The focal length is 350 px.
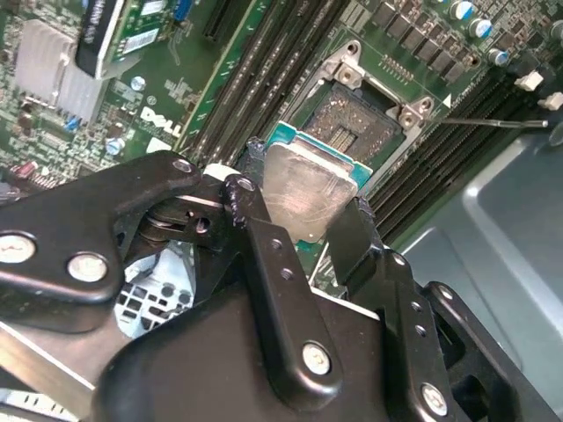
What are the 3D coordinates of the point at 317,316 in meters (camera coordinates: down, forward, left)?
(0.022, 0.071, -0.008)

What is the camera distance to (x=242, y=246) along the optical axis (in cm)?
8.7

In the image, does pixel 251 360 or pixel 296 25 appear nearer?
pixel 251 360

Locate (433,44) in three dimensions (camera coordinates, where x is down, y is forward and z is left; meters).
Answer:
(-0.087, 0.182, -0.081)

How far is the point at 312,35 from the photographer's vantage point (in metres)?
0.186

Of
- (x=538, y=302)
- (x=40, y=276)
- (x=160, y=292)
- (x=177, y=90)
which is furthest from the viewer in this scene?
(x=160, y=292)

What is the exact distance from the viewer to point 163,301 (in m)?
0.310

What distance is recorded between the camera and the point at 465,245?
0.215m

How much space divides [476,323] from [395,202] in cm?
14.6

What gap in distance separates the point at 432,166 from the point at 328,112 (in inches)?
3.02

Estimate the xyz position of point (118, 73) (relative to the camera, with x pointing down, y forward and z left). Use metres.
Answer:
(-0.060, 0.153, 0.071)

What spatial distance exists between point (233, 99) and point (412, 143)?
11.4cm

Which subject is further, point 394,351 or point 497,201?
point 497,201

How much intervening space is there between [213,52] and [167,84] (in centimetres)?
3.4

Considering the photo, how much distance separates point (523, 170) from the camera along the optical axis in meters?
0.208

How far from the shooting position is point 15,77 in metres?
0.194

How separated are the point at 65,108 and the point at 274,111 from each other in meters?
0.123

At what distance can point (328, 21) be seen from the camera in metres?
0.182

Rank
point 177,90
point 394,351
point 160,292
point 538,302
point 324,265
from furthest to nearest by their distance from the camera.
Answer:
point 160,292 > point 324,265 > point 177,90 > point 538,302 > point 394,351

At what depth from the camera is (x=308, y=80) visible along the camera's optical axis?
200mm

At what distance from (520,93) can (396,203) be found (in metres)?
0.095

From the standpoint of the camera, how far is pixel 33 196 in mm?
67

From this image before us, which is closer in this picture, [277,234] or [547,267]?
[277,234]
